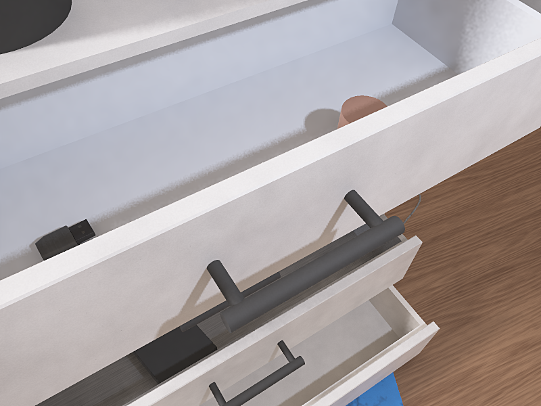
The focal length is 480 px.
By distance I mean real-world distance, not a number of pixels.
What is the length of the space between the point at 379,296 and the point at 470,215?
0.921 ft

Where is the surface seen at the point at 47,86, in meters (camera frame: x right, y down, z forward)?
(-0.144, -0.075, 0.310)

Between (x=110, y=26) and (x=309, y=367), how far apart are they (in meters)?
0.55

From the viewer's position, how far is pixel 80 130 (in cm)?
34.8

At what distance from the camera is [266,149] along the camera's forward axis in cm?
35.5

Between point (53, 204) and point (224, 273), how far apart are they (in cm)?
14.9

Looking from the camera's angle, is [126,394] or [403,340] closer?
[126,394]

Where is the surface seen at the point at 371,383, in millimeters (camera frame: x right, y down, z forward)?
(135, 240, 639)

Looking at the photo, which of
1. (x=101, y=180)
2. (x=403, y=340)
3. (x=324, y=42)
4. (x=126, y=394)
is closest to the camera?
(x=101, y=180)

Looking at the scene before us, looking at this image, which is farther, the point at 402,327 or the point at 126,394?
the point at 402,327

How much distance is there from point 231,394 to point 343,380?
6.31 inches

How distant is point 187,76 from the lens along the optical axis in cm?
36.8

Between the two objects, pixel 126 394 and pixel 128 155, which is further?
pixel 126 394

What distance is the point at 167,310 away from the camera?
25.0 cm

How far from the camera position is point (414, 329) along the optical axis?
25.37 inches

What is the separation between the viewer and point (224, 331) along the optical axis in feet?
1.97

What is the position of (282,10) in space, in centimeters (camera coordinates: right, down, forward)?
(0.9, -15.0, 37.4)

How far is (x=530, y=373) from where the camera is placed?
703 mm

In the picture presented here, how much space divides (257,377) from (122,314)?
0.49m

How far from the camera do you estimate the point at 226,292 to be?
0.23 meters

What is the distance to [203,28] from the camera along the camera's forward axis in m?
0.28

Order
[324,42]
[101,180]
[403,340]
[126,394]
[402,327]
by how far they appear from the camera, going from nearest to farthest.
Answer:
[101,180]
[324,42]
[126,394]
[403,340]
[402,327]

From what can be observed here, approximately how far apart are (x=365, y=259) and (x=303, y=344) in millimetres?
158
